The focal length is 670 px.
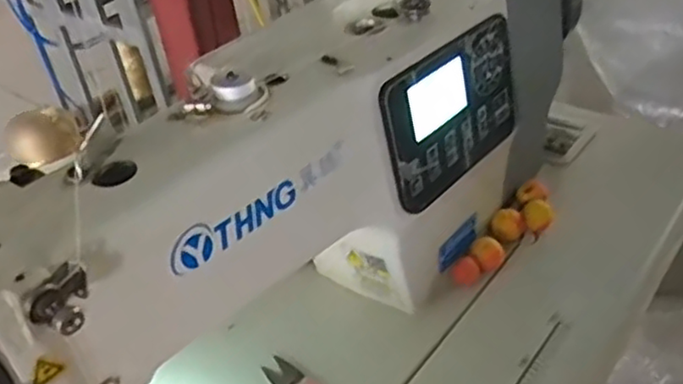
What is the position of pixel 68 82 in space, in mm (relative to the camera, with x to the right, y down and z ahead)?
(-756, -308, 1936)

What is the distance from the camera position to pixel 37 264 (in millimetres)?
305

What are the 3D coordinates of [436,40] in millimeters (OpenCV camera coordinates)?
(66, -106, 461)

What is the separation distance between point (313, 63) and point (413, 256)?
0.548 ft

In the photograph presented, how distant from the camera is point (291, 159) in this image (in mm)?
390

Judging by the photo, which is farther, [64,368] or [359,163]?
[359,163]

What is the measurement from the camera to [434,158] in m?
0.47

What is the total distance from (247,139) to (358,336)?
22.0 centimetres

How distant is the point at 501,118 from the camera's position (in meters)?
0.52

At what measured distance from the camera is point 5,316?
295mm

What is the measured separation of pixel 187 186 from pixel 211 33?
2.652ft

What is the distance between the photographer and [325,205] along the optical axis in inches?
16.21

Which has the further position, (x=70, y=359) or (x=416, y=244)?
(x=416, y=244)

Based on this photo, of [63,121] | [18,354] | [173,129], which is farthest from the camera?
[63,121]

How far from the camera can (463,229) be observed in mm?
566

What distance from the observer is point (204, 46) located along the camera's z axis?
1.12 metres

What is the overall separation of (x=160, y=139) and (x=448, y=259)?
266 millimetres

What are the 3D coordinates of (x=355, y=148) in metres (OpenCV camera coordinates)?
(0.009, -0.027, 0.414)

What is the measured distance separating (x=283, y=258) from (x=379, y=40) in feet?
0.53

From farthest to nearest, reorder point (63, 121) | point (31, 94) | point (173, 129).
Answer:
point (31, 94), point (63, 121), point (173, 129)

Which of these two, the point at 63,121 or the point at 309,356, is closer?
the point at 309,356

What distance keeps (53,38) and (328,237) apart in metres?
1.69

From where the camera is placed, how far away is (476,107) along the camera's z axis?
49.0 cm
